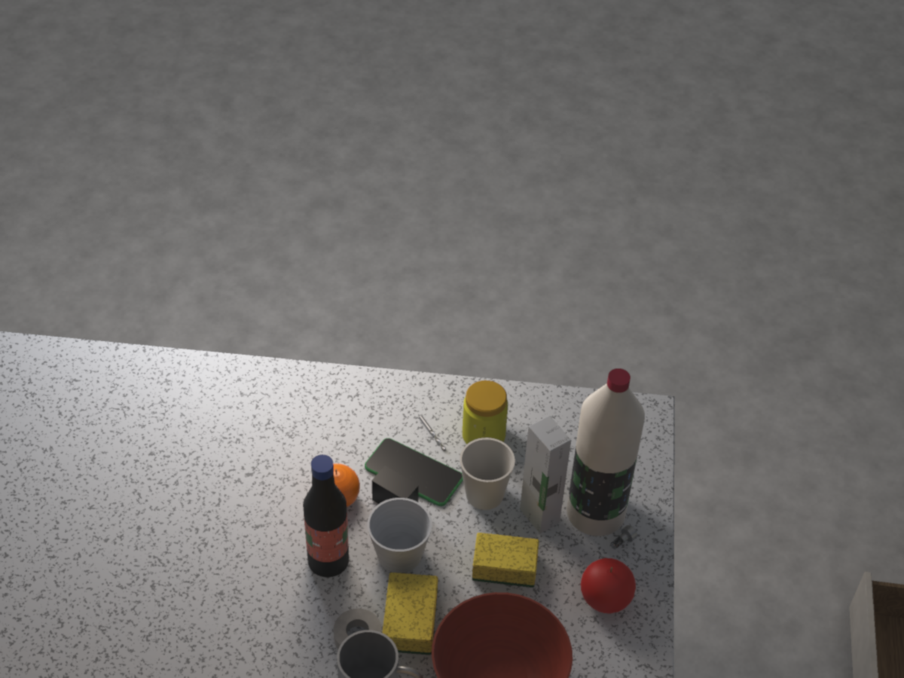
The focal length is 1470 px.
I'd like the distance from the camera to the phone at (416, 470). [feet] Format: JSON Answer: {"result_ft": 7.3}
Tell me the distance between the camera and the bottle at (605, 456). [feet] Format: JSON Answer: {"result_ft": 6.6}
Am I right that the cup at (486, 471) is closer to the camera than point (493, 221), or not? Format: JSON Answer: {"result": true}
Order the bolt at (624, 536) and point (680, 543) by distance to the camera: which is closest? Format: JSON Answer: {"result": "bolt at (624, 536)"}
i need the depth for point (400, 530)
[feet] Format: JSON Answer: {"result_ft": 7.0}
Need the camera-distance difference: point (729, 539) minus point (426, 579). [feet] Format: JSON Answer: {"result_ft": 2.8}
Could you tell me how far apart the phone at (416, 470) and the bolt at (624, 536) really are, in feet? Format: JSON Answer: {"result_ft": 1.1}
